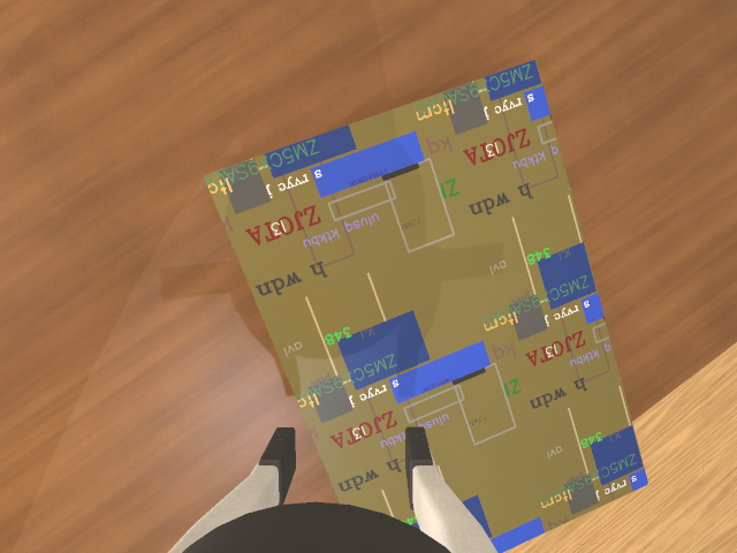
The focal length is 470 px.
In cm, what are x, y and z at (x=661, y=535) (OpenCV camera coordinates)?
(14.6, 12.9, 23.3)

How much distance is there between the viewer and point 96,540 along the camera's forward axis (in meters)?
0.185

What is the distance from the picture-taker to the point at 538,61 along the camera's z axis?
0.612 feet

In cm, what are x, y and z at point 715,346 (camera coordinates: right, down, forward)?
(16.3, 3.3, 22.0)

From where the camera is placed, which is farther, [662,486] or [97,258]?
[662,486]

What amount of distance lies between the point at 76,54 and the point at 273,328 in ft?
0.380

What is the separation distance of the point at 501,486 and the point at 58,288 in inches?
7.56

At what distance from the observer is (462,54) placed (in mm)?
181

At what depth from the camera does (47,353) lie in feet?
0.564

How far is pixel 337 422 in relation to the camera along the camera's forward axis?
0.184 metres

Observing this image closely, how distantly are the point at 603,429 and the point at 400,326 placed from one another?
10.4 centimetres

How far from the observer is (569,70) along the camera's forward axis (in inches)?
7.45

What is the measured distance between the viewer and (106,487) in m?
0.182

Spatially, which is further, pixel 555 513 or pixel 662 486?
pixel 662 486

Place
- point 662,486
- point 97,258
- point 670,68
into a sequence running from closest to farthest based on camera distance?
point 97,258 → point 670,68 → point 662,486

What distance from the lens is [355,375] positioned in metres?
0.183

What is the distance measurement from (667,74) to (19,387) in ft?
0.931
